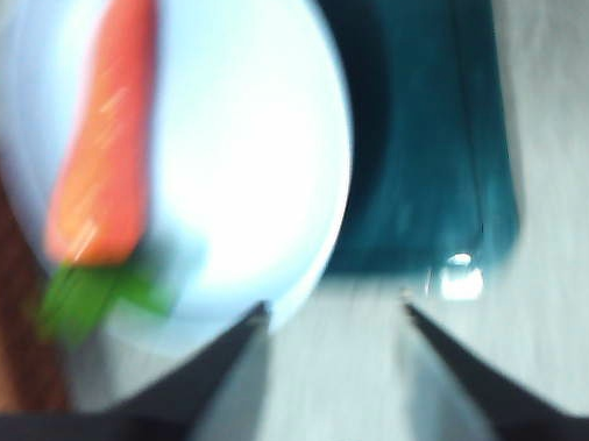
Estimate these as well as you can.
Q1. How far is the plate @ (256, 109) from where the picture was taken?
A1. Approximately 24.2cm.

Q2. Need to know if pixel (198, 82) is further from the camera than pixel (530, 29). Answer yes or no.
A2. Yes.

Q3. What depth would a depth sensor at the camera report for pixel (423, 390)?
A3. Approximately 10.4cm.

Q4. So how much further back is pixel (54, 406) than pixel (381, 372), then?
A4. Approximately 7.8cm.

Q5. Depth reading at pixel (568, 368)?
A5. Approximately 21.2cm.

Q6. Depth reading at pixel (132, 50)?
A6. Approximately 24.3cm.

